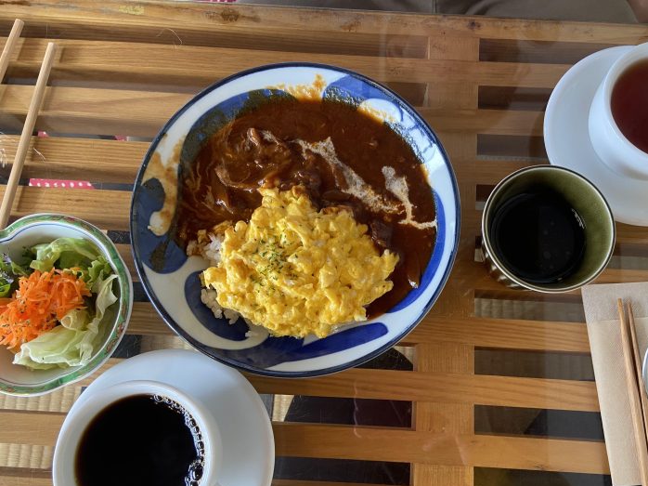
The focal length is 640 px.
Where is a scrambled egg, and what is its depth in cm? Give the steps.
Position in the image: (300, 268)
Edges: (209, 268), (391, 271)
Apparent size = √((391 − 209)² + (271 − 268)²) = 182 px
Physical size ≈ 12.5 cm
Depth = focal length × physical size ÷ apparent size = 640 × 12.5 ÷ 182 = 44.0 cm
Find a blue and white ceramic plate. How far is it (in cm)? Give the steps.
Position in the image: (184, 269)
Edges: (142, 281), (446, 155)
Apparent size = √((446 − 142)² + (281 − 155)²) = 329 px
Physical size ≈ 22.9 cm
Depth = focal length × physical size ÷ apparent size = 640 × 22.9 ÷ 329 = 44.5 cm
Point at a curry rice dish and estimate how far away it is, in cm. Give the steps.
Position in the image: (306, 217)
Edges: (178, 214), (434, 221)
Apparent size = √((434 − 178)² + (221 − 214)²) = 256 px
Physical size ≈ 18.5 cm
Depth = focal length × physical size ÷ apparent size = 640 × 18.5 ÷ 256 = 46.2 cm
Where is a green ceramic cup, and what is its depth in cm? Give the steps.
Position in the image: (577, 202)
Edges: (487, 200), (613, 246)
Apparent size = √((613 − 487)² + (246 − 200)²) = 134 px
Physical size ≈ 9.1 cm
Depth = focal length × physical size ÷ apparent size = 640 × 9.1 ÷ 134 = 43.5 cm
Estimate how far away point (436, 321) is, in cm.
46.9
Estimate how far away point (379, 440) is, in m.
0.45
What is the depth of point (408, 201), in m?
0.46
